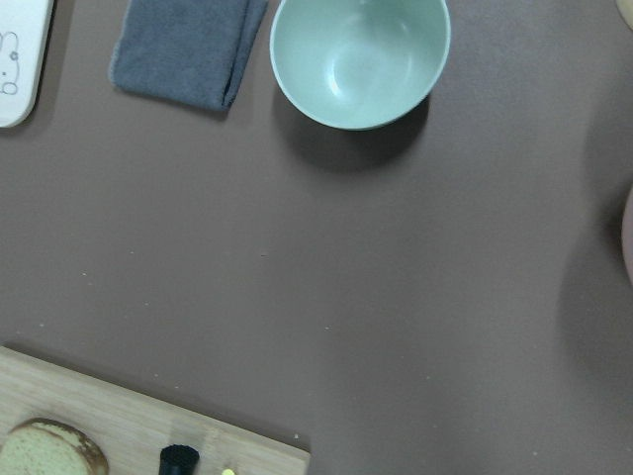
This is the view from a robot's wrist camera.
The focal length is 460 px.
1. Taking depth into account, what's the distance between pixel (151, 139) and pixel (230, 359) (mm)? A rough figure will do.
219
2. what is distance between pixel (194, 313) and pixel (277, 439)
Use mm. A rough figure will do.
134
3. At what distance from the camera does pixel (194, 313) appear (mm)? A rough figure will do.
418
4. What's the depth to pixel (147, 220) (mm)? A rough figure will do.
431
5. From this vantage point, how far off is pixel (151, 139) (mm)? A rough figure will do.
433
